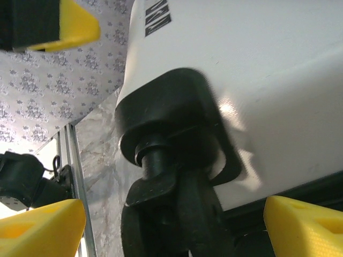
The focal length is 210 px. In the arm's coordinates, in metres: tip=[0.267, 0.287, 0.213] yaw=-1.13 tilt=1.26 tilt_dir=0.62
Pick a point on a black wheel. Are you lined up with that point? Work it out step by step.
Black wheel: pixel (171, 214)
Going straight down, the gripper lands at: (178, 210)
Error right in the image ≈ -0.006 m
Error up in the image ≈ 0.001 m
Image right, in the arm's axes = (cos(yaw), sin(yaw)) = (cos(-1.13), sin(-1.13)) = (0.427, -0.904)
Image up, in the arm's axes = (-sin(yaw), cos(yaw)) = (0.904, 0.427)
Move = error right × image right + error up × image up = -0.006 × (0.427, -0.904) + 0.001 × (0.904, 0.427) = (-0.002, 0.006) m
Target = tip + move = (0.267, 0.287) + (-0.002, 0.006) = (0.265, 0.293) m
Length of the move = √((-0.002)² + 0.006²) = 0.006 m
Lined up (within 0.02 m)? 0.006 < 0.02, so yes
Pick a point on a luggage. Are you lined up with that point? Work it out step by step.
Luggage: pixel (257, 69)
Going straight down, the gripper lands at: (178, 210)
Error right in the image ≈ 0.054 m
Error up in the image ≈ 0.046 m
Image right, in the arm's axes = (cos(yaw), sin(yaw)) = (cos(-1.13), sin(-1.13)) = (0.427, -0.904)
Image up, in the arm's axes = (-sin(yaw), cos(yaw)) = (0.904, 0.427)
Move = error right × image right + error up × image up = 0.054 × (0.427, -0.904) + 0.046 × (0.904, 0.427) = (0.065, -0.029) m
Target = tip + move = (0.267, 0.287) + (0.065, -0.029) = (0.332, 0.258) m
Length of the move = √(0.065² + (-0.029)²) = 0.071 m
Lined up (within 0.02 m)? 0.071 ≥ 0.02, so no
